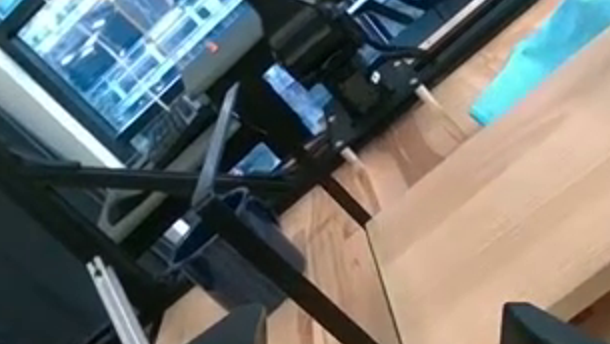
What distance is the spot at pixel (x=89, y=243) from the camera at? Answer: 775 mm.
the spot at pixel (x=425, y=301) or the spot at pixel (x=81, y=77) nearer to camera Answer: The spot at pixel (x=425, y=301).
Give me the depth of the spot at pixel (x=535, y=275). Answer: 291 mm.
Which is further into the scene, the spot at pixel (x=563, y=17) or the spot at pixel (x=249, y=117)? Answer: The spot at pixel (x=249, y=117).
